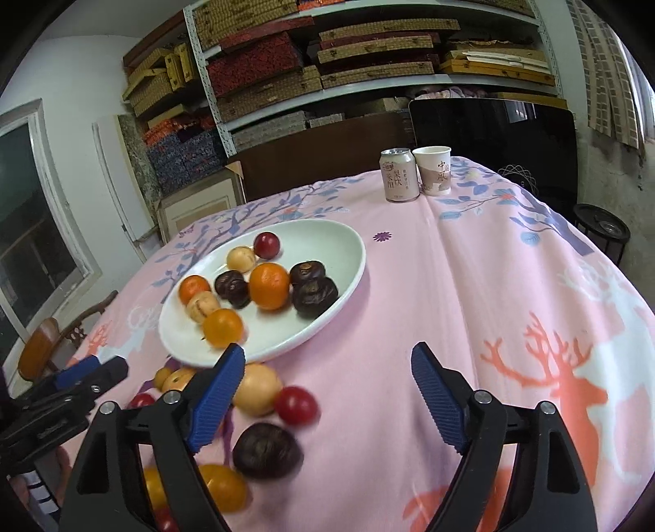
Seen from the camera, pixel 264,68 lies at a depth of seven hundred ninety-six millimetres.
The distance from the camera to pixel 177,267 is four hundred fifty-two millimetres.
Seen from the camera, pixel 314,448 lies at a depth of one hundred forty-one millimetres.
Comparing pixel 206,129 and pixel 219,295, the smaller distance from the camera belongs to pixel 219,295.
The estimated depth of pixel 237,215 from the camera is five hundred ninety-four millimetres.
